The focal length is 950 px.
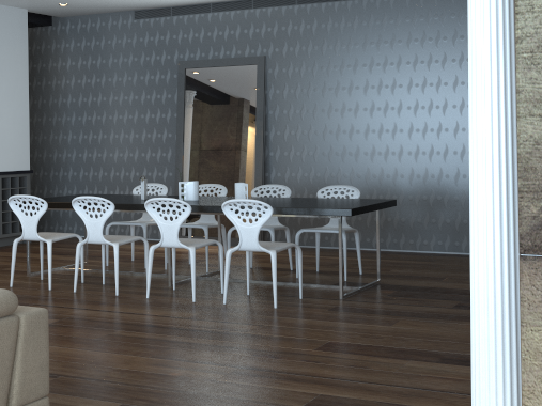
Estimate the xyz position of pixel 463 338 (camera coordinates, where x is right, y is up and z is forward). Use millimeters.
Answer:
(1213, -853, 6272)

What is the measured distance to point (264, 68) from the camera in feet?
37.3

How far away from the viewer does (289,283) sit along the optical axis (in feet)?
27.7

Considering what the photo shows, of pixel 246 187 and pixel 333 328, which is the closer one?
pixel 333 328

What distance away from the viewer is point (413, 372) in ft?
17.6

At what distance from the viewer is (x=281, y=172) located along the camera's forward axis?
1142 centimetres

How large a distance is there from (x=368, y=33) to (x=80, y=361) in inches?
253

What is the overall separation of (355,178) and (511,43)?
7904 millimetres

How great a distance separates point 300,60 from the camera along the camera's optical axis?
11227 mm

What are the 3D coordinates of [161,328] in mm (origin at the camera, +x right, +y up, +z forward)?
(-750, -860, 6538)

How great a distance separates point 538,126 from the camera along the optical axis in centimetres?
233

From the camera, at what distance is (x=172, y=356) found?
5.71 m

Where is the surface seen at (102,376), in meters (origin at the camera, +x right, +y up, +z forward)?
(-0.93, -0.95, 5.22)

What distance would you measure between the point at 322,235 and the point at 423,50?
2.43m

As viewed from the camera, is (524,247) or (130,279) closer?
(524,247)

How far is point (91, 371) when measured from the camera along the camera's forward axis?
17.5ft

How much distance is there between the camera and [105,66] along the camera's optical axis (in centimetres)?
1236

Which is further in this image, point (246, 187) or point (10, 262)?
point (10, 262)

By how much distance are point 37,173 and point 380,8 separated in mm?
5265

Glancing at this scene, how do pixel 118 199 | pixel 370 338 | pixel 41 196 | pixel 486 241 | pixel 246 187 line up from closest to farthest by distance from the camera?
pixel 486 241, pixel 370 338, pixel 246 187, pixel 118 199, pixel 41 196

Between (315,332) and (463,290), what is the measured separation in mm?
2205

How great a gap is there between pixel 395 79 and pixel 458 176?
1284mm

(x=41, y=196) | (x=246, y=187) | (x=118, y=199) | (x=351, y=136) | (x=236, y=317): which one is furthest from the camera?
(x=41, y=196)
